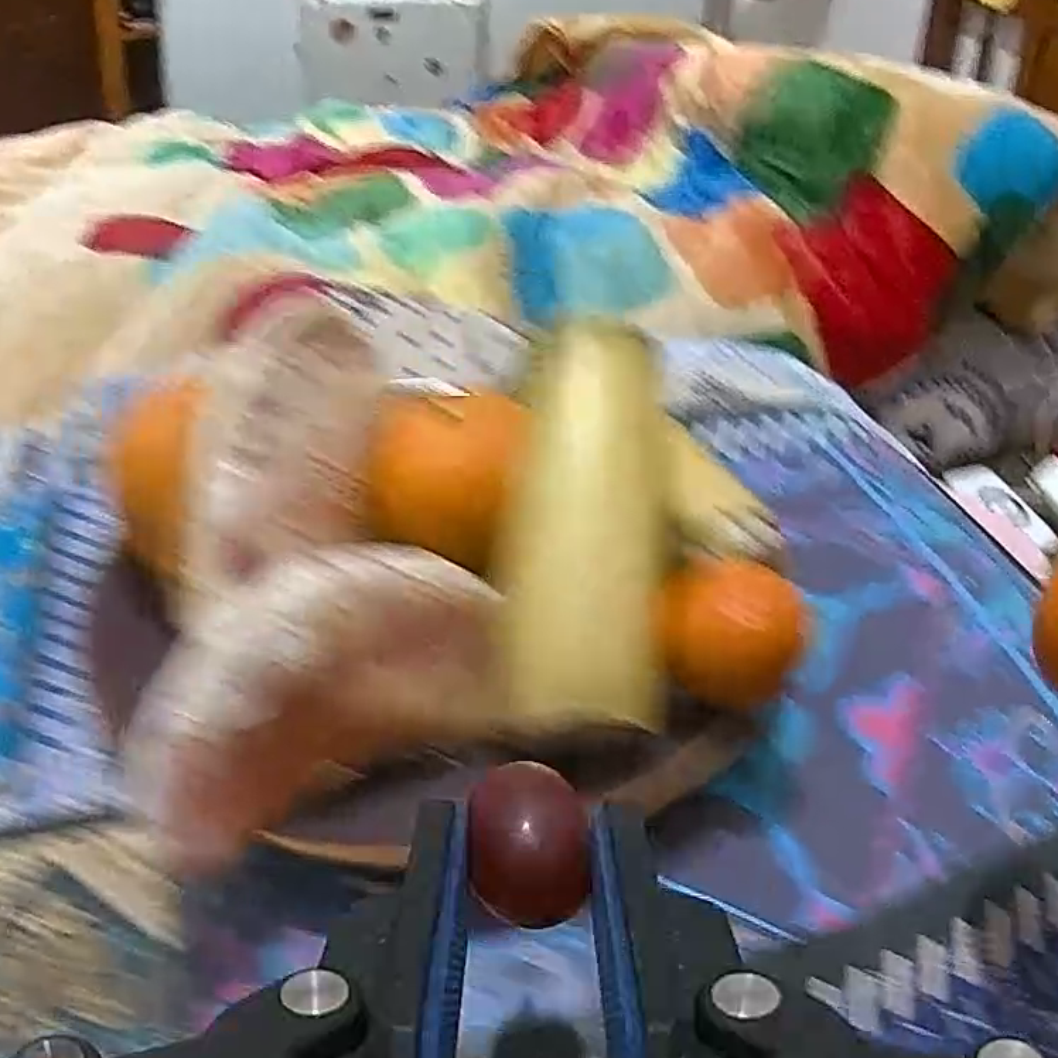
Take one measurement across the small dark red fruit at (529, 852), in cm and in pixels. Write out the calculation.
True span ≈ 2.4 cm
Edges: (529, 760), (529, 928)
Span in pixels = 928 - 760 = 168 px
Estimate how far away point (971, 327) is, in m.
0.66
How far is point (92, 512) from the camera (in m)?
0.27
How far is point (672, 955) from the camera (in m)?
0.09
